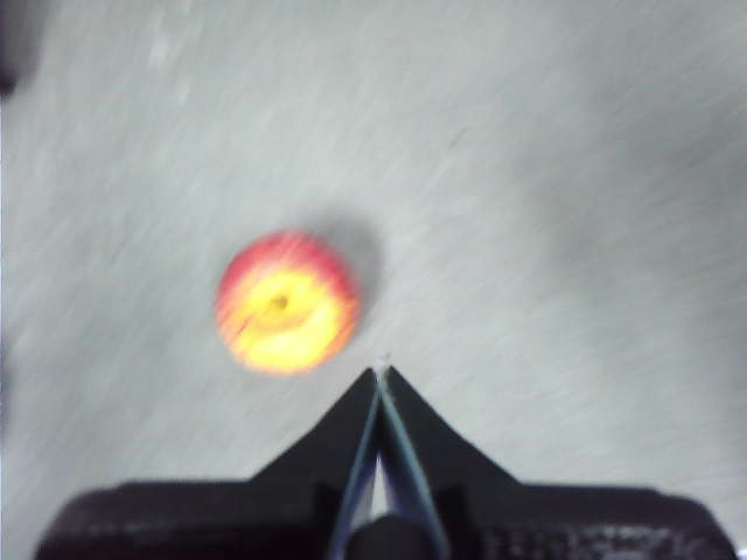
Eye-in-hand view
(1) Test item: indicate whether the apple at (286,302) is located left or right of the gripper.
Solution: The apple at (286,302)? left.
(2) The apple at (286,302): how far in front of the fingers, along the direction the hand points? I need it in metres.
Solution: Approximately 0.130 m.
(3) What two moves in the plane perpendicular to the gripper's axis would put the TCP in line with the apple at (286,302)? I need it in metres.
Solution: Move the gripper 0.049 m to the left and 0.036 m down.
